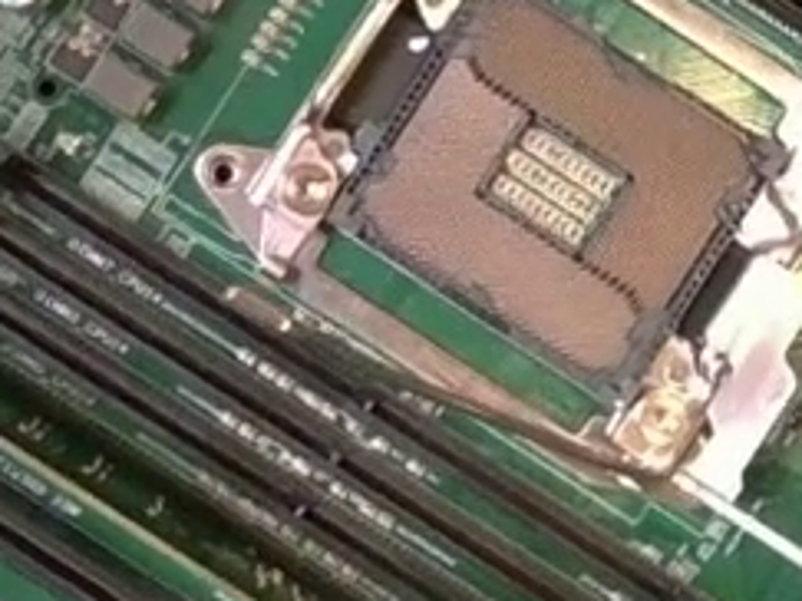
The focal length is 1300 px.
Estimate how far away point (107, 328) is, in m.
0.212
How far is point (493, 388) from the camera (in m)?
0.216
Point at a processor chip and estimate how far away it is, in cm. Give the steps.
Location: (542, 179)
Opposite edges: (408, 90), (703, 283)
Span in pixels = sqrt((703 - 408)^2 + (283 - 90)^2) = 353 px
Real span ≈ 5.9 cm
Distance = focal length * real span / span in pixels = 1300 * 5.9 / 353 = 21.7 cm
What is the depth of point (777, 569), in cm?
21.8
